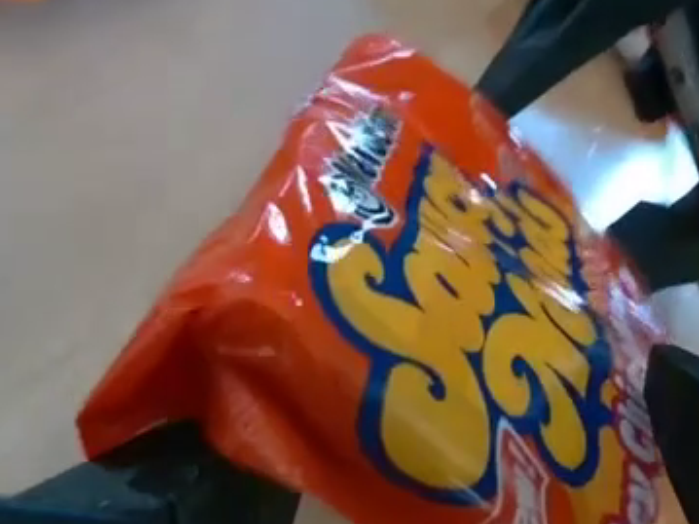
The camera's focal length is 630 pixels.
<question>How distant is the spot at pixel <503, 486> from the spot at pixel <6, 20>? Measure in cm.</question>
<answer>Going straight from the spot at pixel <6, 20> to the spot at pixel <503, 486> covers 16.2 cm.</answer>
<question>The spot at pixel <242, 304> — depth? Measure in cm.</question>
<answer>The spot at pixel <242, 304> sits 7.1 cm from the camera.</answer>
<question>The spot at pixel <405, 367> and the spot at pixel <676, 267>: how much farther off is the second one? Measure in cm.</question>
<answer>Along the depth axis, the spot at pixel <676, 267> lies beyond the spot at pixel <405, 367> by 12.1 cm.</answer>
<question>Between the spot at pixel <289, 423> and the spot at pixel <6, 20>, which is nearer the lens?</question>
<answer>Between the spot at pixel <6, 20> and the spot at pixel <289, 423>, the one more in the foreground is the spot at pixel <289, 423>.</answer>
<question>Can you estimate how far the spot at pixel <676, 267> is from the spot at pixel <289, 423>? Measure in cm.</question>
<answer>The spot at pixel <289, 423> and the spot at pixel <676, 267> sit about 17.3 cm from each other.</answer>
